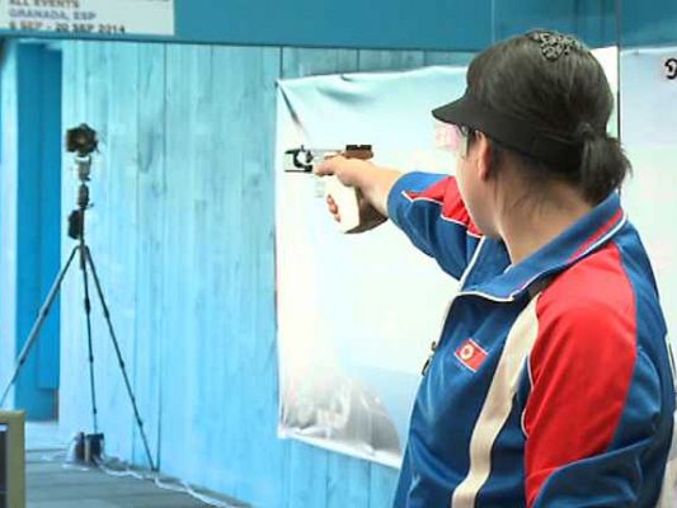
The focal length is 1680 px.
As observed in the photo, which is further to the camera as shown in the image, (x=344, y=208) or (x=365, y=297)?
(x=365, y=297)

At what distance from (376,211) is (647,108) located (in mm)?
2165

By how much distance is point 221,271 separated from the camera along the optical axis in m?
7.74

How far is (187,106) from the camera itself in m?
8.06

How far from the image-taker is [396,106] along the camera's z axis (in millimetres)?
5844

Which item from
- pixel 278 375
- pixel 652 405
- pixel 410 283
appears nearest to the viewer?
pixel 652 405

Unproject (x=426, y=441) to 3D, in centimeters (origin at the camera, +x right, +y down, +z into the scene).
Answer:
(9, 20, 178)

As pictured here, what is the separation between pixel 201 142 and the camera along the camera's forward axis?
7.87m

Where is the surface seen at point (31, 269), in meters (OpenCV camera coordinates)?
(-1.95, 0.10, 10.70)

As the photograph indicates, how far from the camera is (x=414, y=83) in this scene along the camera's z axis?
5.75 meters

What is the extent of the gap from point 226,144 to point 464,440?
19.6 feet

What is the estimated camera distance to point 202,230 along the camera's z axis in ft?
25.9

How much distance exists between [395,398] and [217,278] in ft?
6.71

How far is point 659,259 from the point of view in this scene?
14.8 ft

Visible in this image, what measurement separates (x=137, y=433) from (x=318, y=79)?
3.08 meters

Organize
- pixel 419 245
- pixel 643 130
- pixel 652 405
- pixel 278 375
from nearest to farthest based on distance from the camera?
pixel 652 405, pixel 419 245, pixel 643 130, pixel 278 375

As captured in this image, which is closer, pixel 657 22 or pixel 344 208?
pixel 344 208

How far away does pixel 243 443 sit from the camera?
7.60 m

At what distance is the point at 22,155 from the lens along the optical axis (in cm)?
1064

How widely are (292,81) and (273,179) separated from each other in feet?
2.27

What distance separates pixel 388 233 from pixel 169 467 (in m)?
3.00

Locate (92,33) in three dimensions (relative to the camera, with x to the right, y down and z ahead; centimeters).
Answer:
(-74, -66, 504)
